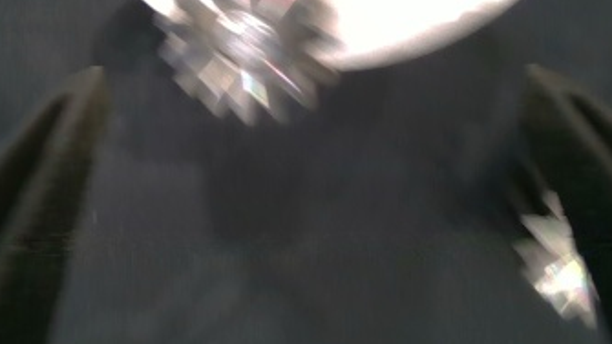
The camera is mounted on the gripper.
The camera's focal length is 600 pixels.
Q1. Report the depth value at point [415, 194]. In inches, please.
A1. Close to 8.2 in.

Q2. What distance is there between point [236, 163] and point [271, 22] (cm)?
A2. ~5.5 cm

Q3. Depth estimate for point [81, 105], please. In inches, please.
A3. The depth is 4.1 in.

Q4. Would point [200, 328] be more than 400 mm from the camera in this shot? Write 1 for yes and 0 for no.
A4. 0

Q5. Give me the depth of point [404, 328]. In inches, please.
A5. 9.5 in from the camera.

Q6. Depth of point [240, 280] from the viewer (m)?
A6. Roughly 0.229 m from the viewpoint.

